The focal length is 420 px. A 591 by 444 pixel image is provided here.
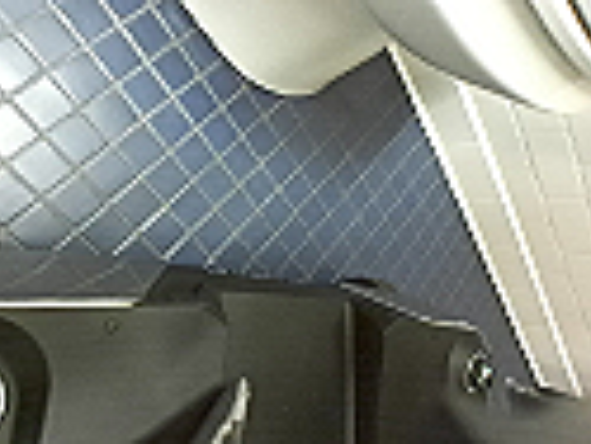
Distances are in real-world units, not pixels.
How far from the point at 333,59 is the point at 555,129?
461 mm

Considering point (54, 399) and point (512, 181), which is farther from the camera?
point (512, 181)

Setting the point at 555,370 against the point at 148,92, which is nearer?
the point at 148,92

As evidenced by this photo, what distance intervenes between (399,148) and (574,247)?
445 mm

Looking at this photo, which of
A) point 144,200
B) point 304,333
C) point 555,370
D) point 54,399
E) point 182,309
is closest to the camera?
point 54,399

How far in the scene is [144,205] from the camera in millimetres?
567

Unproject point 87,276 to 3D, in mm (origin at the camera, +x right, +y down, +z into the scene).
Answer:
(-166, 44, 338)

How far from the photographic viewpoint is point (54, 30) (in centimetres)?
51.5

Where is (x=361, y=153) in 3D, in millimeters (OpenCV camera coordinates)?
(126, -129, 800)

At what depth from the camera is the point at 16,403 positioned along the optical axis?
0.832 ft

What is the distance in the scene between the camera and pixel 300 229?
72.0 cm

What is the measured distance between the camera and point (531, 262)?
39.77 inches

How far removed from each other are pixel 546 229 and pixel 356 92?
52.3 cm

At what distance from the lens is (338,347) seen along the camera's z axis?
1.546 feet

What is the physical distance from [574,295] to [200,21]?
3.301 ft

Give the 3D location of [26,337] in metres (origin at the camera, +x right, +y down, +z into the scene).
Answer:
(-0.168, 0.072, 0.262)

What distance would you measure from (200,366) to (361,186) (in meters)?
0.544

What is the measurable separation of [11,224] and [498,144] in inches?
32.81

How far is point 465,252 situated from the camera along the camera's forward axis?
103.0 cm

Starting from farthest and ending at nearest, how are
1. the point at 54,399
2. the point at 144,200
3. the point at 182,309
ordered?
the point at 144,200
the point at 182,309
the point at 54,399

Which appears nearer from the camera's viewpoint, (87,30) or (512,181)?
(87,30)

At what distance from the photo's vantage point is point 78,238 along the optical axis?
0.524 meters

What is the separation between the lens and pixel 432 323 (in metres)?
0.511
